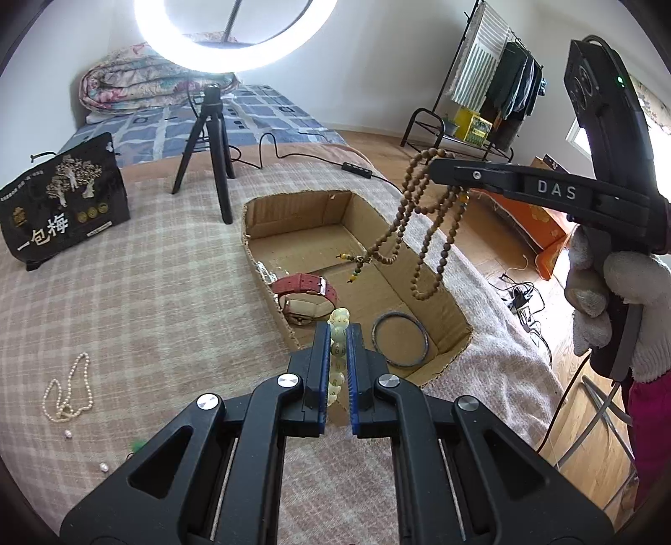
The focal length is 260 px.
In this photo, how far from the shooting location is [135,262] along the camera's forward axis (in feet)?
0.855

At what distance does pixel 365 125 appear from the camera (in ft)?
6.181

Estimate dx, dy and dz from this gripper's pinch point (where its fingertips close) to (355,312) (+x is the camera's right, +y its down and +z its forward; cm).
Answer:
(2.3, 2.1, 16.4)

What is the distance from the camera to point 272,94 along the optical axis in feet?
3.566

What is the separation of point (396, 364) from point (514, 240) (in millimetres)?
1545

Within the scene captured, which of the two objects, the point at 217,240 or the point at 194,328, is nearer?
the point at 194,328

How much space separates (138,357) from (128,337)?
0.027 metres

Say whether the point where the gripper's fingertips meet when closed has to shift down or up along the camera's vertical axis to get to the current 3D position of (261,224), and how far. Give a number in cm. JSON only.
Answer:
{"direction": "up", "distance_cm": 8.6}

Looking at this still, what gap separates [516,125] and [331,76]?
1.757 metres

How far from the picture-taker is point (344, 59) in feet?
4.505

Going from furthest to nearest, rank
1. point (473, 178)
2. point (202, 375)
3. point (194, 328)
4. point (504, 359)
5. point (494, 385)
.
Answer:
point (504, 359), point (494, 385), point (194, 328), point (202, 375), point (473, 178)

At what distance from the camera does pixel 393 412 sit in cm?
7.0

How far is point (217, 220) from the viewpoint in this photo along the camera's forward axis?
13.83 inches

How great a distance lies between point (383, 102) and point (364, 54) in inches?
18.36

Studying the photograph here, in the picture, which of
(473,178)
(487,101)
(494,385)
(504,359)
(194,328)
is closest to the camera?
(473,178)

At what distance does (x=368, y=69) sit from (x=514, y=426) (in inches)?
81.74

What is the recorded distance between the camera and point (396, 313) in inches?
11.84

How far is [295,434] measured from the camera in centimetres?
6.7

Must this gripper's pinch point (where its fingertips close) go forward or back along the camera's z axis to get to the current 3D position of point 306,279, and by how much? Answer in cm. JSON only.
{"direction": "forward", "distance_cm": 10.8}

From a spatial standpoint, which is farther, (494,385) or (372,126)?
(372,126)

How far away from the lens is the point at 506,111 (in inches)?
60.14

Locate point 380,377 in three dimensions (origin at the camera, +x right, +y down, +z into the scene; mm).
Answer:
(15, 39, 82)

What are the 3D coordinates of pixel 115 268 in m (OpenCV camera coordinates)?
(-0.285, 0.005, 0.243)

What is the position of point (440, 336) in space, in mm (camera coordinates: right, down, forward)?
(124, 86, 282)

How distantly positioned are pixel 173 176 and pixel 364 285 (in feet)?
1.323

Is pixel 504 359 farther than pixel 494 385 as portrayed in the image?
Yes

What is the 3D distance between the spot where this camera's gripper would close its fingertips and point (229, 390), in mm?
146
